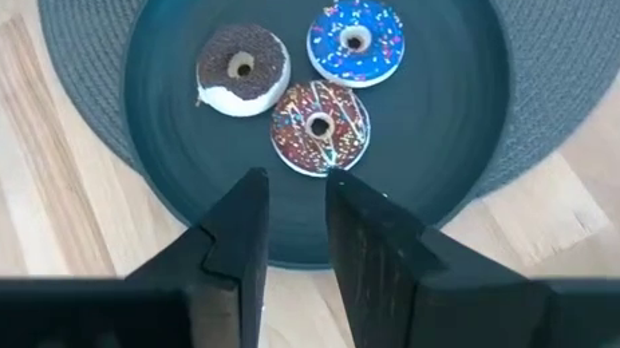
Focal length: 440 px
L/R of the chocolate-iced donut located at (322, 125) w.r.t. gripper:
right
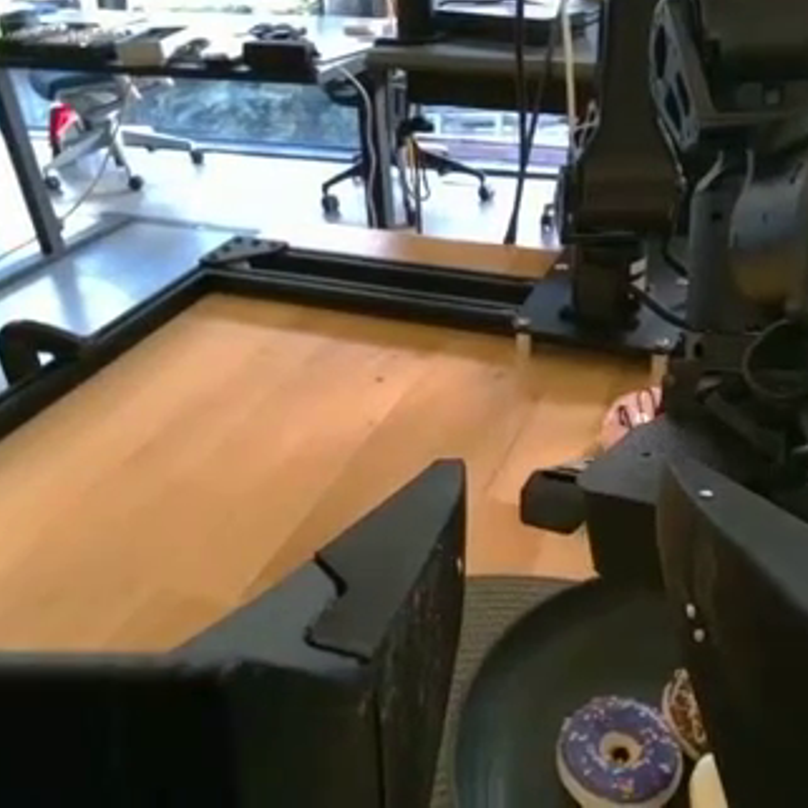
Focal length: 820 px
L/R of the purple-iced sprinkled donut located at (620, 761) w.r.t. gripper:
right
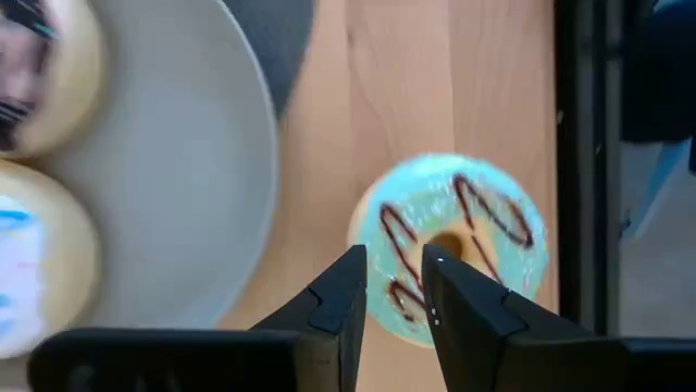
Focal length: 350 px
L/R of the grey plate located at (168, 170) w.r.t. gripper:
left
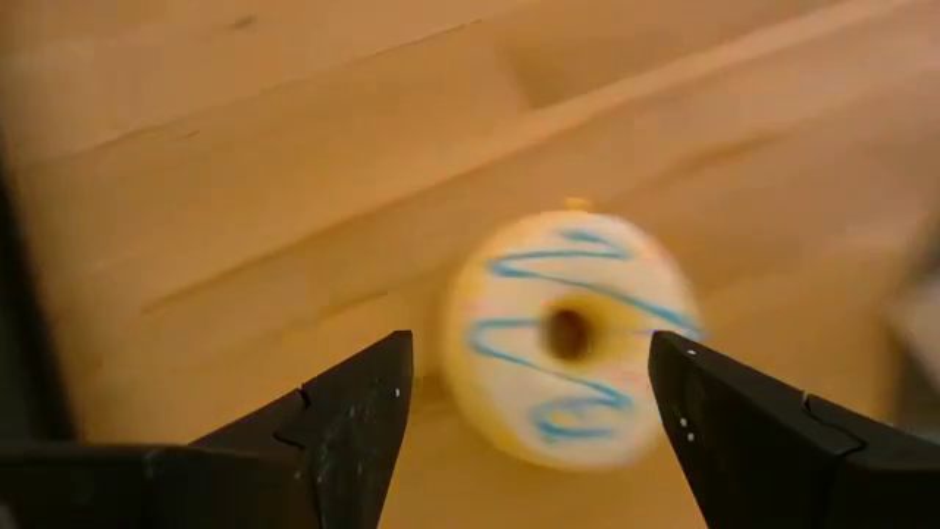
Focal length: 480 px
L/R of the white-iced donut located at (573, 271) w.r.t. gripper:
right
